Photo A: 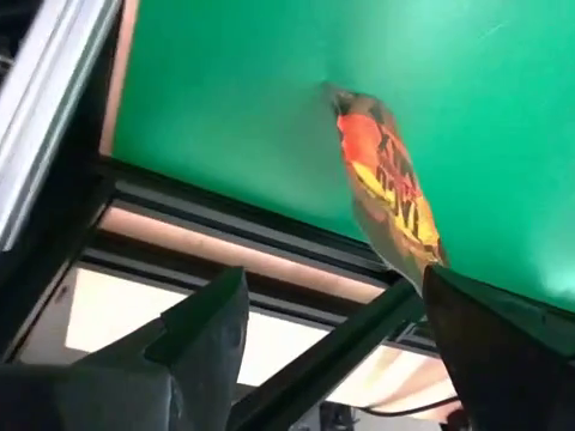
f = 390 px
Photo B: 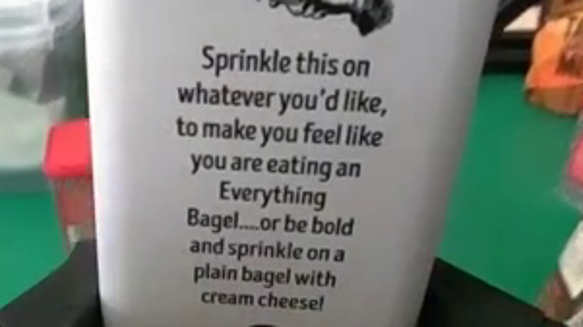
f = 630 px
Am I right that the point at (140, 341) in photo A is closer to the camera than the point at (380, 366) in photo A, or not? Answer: Yes
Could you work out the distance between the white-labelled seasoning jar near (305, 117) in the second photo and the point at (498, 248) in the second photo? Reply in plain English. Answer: roughly 42.8 cm
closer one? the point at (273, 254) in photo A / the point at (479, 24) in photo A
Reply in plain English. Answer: The point at (479, 24) in photo A is the nearer one.
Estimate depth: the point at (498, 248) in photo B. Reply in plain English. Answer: Its depth is about 46.7 cm.
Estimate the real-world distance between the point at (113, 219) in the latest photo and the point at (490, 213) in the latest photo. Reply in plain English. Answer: Straight line: 45.8 cm.
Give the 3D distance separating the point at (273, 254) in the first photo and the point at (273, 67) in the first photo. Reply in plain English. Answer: Approximately 11.1 cm.
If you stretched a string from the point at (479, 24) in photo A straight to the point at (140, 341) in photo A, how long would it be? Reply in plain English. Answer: My estimate is 20.8 cm.
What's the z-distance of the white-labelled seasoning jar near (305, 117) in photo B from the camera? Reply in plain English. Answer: Approximately 6.8 cm.
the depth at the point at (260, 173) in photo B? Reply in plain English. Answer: I'd say 7.0 cm.
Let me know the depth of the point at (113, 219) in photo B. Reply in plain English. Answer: 7.3 cm or so.
